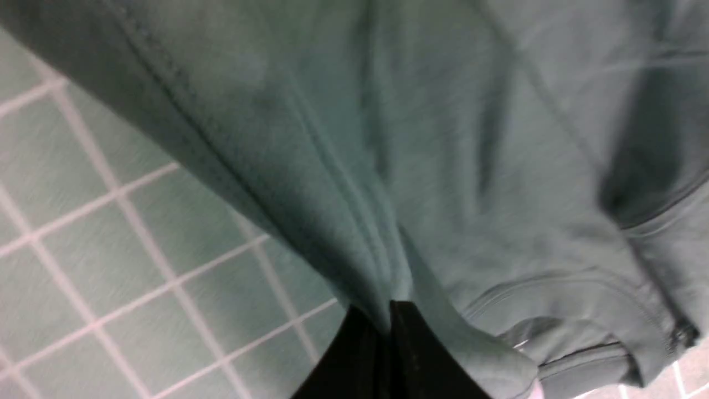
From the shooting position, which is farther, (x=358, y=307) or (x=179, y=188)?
(x=179, y=188)

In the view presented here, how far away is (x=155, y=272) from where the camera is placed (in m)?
0.250

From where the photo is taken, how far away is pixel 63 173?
225 millimetres

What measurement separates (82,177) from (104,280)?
5.1cm

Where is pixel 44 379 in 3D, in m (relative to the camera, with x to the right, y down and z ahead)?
(-0.161, 0.086, 0.253)

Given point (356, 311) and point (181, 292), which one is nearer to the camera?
point (356, 311)

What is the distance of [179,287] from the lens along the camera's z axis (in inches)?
10.05

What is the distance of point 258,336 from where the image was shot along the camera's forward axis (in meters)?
0.275

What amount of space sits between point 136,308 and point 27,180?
78 mm

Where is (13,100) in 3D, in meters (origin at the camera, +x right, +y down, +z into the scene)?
(-0.148, -0.046, 0.212)

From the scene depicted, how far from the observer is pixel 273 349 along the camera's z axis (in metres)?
0.280

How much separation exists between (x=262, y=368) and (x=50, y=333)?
106 mm

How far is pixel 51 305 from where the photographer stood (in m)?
0.242

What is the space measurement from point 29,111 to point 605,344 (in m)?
0.365

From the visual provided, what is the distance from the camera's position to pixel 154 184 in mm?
237

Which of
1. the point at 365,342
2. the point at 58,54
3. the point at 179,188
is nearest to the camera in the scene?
the point at 365,342

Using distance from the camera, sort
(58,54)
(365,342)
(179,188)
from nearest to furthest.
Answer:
(365,342)
(58,54)
(179,188)

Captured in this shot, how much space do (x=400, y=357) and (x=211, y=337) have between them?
0.204m

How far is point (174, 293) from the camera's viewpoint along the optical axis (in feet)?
0.838

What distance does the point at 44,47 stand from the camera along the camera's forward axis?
209 millimetres

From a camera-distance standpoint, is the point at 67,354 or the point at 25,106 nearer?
the point at 25,106

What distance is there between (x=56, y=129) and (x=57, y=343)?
0.347 ft

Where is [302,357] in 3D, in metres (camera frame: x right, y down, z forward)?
(-0.035, 0.084, 0.286)
